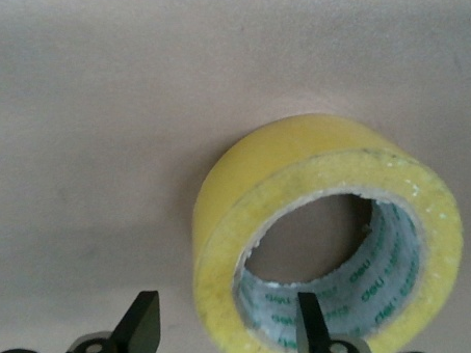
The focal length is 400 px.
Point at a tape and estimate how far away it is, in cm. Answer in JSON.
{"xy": [326, 244], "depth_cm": 20.9}
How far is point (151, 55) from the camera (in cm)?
16.2
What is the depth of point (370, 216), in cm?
20.7
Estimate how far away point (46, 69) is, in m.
0.158
